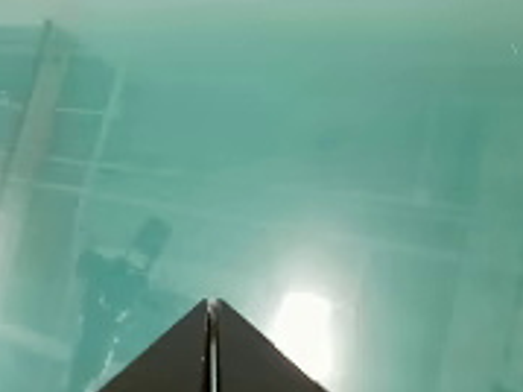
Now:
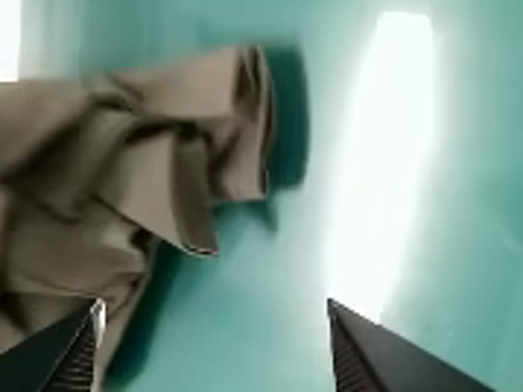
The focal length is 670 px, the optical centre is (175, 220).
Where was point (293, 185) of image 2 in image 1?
hidden
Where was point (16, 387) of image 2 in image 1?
on the gripper
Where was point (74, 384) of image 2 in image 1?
on the gripper
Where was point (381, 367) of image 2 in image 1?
on the gripper
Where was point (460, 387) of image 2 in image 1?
on the gripper
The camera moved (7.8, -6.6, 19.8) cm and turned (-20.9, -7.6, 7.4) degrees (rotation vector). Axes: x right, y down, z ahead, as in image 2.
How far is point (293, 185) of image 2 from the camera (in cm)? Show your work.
Match in image 1: hidden, so can't triangulate
Depth by eye ≈ 30.6 cm
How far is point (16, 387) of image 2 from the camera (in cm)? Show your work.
Match in image 1: it moves with the camera, so can't triangulate
Depth by eye ≈ 11.9 cm
